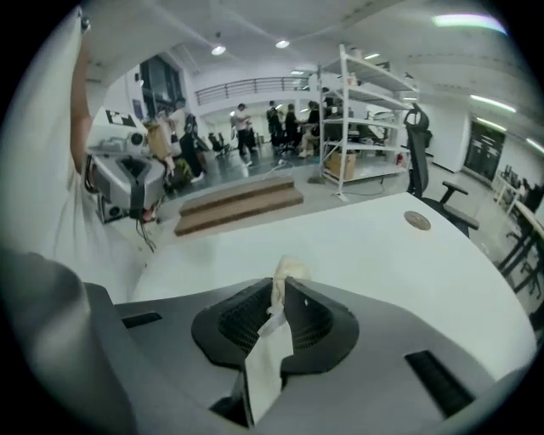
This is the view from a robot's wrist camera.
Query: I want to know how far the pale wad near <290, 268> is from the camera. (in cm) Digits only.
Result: 11.8
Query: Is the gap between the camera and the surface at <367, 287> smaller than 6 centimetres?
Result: no
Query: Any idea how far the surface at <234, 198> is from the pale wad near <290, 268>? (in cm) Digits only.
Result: 179.7
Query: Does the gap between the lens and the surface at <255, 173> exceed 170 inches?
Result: no
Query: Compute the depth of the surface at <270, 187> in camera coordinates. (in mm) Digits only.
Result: 1824
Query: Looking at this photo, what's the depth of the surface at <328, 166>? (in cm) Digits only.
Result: 206.8
